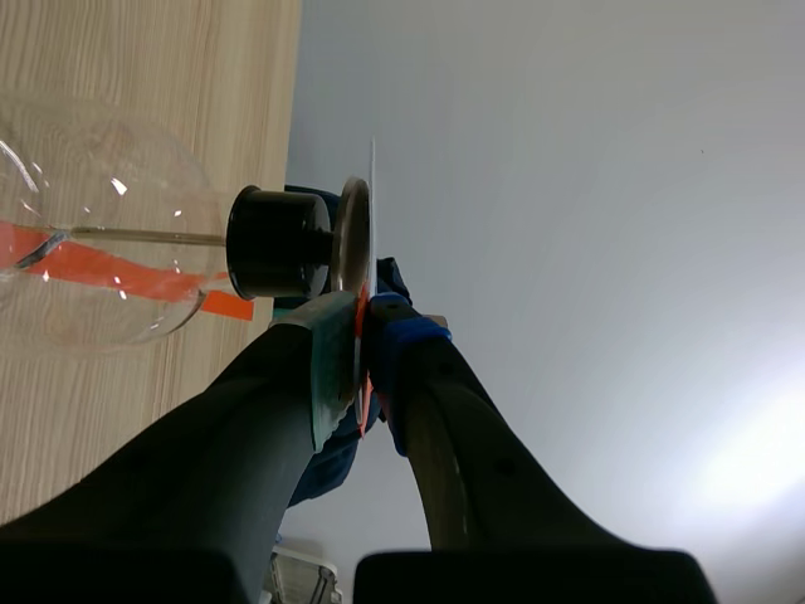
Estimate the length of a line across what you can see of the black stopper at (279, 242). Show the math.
True span ≈ 3.4 cm
Endpoints: (279, 193), (279, 296)
Span in pixels = 296 − 193 = 103 px
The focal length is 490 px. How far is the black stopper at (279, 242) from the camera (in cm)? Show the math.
Distance from the camera = focal length × true span / span in pixels = 490 × 3.4 / 103 = 16.2 cm
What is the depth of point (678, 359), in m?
1.208
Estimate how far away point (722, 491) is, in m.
1.503
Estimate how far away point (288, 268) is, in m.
0.158
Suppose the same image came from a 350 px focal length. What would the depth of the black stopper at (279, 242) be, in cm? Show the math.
Distance from the camera = focal length × true span / span in pixels = 350 × 3.4 / 103 = 11.6 cm
